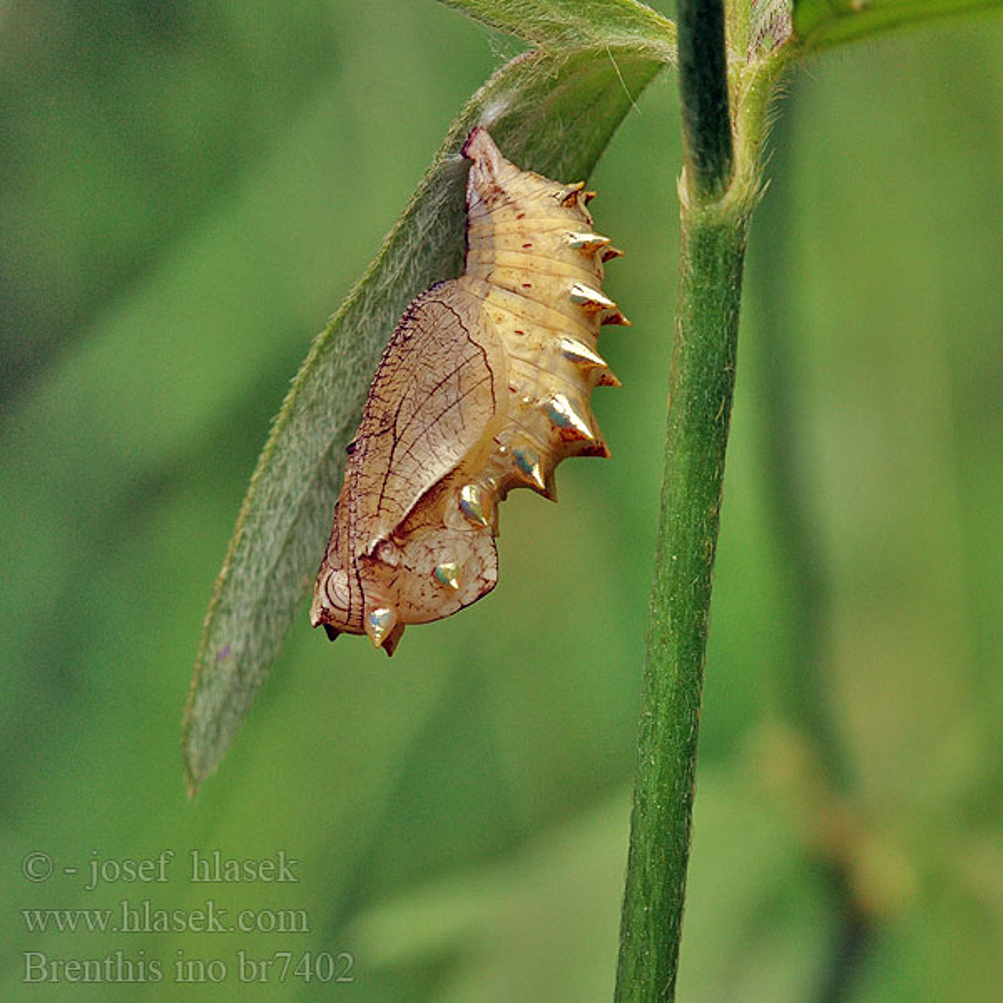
Query: I'm wondering how far the green leaf at column 348, row 355 is from the hairy stem at column 691, row 485. Reply in plain English.
Result: distance from the hairy stem at column 691, row 485 to the green leaf at column 348, row 355 is roughly 1.4 cm
